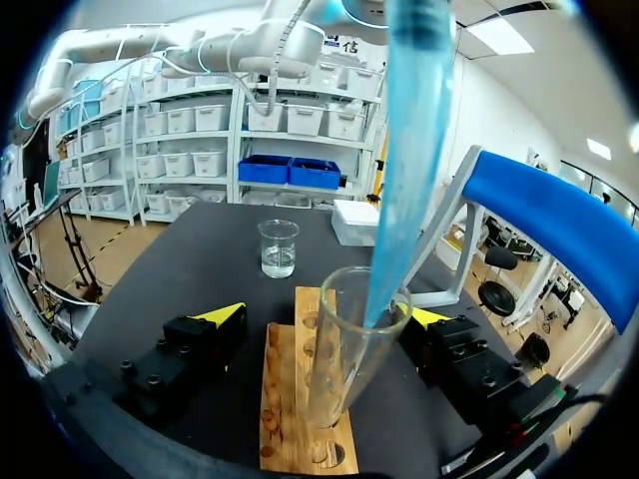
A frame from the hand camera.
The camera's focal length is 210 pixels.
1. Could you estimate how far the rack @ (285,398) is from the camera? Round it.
About 16 centimetres
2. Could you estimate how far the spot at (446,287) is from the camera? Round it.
About 37 centimetres
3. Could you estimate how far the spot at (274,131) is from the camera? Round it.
About 150 centimetres
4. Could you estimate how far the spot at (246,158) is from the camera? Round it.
About 186 centimetres
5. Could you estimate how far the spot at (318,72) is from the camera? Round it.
About 132 centimetres
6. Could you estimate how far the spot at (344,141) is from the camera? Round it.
About 156 centimetres
